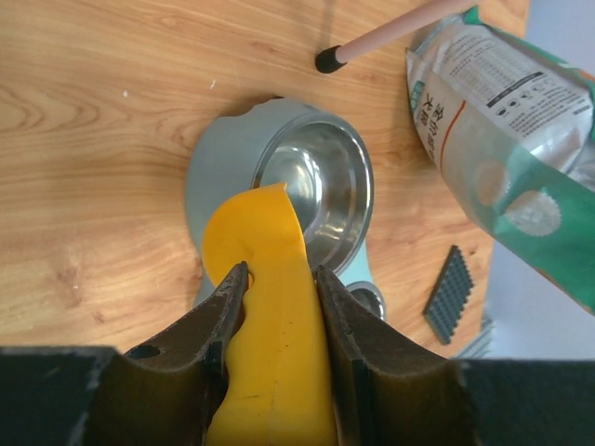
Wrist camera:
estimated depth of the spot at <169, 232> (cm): 28
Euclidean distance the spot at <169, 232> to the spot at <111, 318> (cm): 7
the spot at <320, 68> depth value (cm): 35
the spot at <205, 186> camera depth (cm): 27
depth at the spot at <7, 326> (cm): 21
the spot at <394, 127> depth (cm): 47
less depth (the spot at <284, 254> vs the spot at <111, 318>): spot at <284, 254>
